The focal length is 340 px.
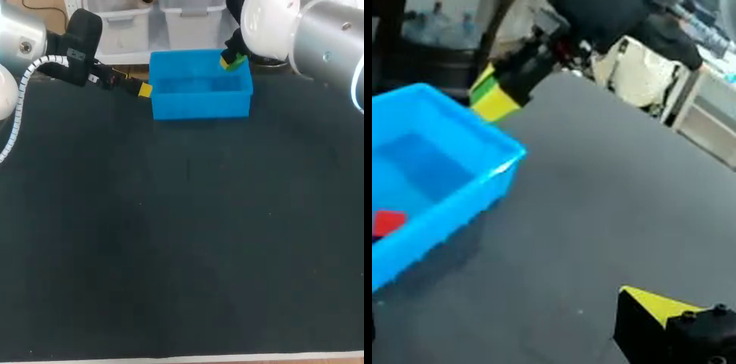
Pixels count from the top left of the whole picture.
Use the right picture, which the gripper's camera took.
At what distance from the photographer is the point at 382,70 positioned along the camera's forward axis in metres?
1.06

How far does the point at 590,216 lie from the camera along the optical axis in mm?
441

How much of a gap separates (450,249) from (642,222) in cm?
27.8

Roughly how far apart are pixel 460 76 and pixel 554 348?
3.680 feet

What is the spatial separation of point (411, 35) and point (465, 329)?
3.547 ft

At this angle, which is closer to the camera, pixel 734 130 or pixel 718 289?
pixel 718 289

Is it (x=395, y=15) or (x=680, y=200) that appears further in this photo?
(x=395, y=15)

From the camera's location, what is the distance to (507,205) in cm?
39.7

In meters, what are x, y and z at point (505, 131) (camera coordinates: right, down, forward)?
(-0.075, -0.078, 0.516)

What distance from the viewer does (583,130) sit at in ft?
2.04

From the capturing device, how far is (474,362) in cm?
24.1

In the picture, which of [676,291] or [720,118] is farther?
[720,118]

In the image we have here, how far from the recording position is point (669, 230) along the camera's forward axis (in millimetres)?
488

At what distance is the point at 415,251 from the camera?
0.899 feet

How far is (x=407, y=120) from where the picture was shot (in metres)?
0.40

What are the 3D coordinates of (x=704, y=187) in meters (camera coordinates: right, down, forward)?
(0.315, 0.014, 0.650)

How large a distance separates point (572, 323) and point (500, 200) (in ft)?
0.55
